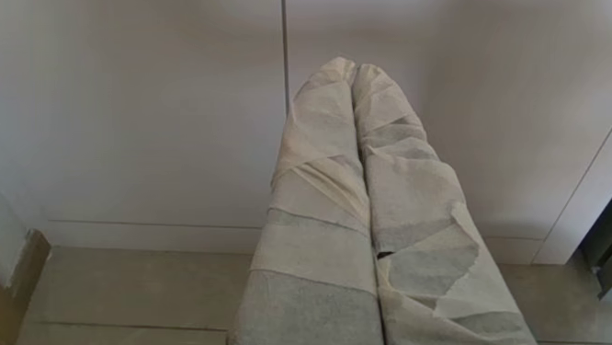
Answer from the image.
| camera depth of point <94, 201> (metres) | 1.055 |
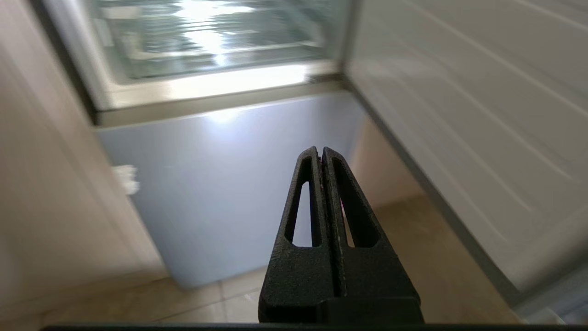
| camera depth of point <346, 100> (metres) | 0.755 |
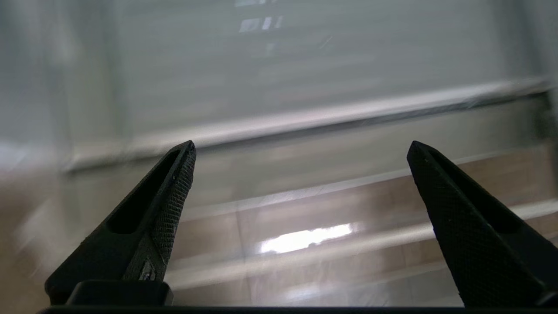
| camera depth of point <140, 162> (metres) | 0.305 |
